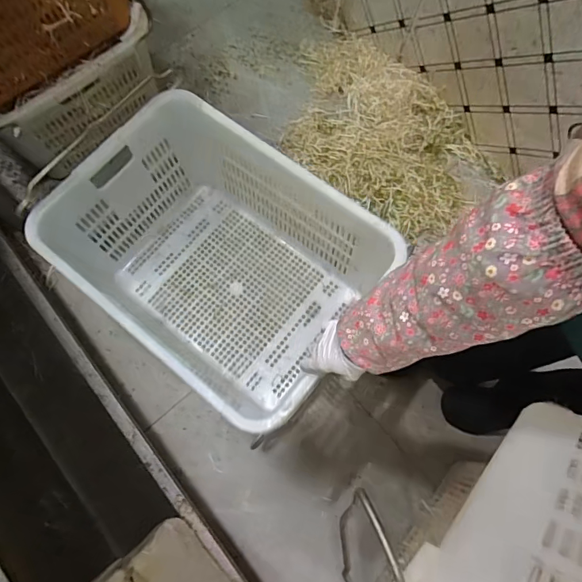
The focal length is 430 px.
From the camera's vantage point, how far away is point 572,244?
273mm

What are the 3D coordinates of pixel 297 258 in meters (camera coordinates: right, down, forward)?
(0.016, -0.080, 1.073)

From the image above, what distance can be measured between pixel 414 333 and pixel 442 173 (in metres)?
0.891

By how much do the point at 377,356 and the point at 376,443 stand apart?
1.966 ft

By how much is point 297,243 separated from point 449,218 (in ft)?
1.410

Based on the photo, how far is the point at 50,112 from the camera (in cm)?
90.7

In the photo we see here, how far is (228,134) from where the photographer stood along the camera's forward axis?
846 millimetres

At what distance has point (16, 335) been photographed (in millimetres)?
1053

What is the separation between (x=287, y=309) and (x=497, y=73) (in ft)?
2.451

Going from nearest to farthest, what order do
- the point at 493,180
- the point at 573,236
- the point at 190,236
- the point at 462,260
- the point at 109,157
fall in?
the point at 573,236 → the point at 462,260 → the point at 109,157 → the point at 190,236 → the point at 493,180

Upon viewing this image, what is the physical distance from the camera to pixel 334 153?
3.849 ft

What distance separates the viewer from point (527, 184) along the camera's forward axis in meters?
0.310

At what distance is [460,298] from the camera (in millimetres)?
357

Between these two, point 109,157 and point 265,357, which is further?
point 265,357

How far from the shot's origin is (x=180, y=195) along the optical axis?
43.90 inches

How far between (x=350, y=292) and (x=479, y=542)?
0.678 m

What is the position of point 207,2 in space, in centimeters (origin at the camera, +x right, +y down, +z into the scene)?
(-25.0, -86.2, 129.6)

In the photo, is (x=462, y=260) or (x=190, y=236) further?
(x=190, y=236)

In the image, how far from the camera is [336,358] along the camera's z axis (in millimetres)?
593

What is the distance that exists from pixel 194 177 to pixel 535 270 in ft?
3.033

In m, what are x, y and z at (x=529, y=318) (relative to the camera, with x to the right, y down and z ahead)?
(0.179, 0.021, 0.326)

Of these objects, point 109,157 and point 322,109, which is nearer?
point 109,157

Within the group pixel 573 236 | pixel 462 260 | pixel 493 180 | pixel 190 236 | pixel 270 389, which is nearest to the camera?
pixel 573 236
